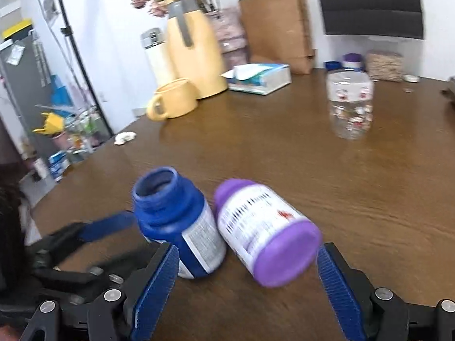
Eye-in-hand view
Which of the blue bottle at pixel (173, 213) or the yellow mug would a wiper moving downward from the image's top border reach sooner?
Answer: the yellow mug
To make the purple bottle at pixel (270, 236) bump the yellow mug by a sideways shove, should the shove go rightward or leftward, as the camera sees it?
Answer: leftward
If the blue bottle at pixel (173, 213) were moved slightly leftward in the frame, would it get farther from the purple bottle at pixel (270, 236) in the image?
Answer: yes
Would a line sliding down from the top of the photo reach the purple bottle at pixel (270, 236) before the yellow mug?
Answer: no
